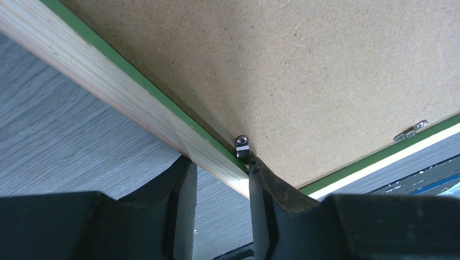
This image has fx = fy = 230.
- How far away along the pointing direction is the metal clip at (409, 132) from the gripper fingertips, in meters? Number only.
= 0.034
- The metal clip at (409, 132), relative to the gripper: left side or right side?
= right
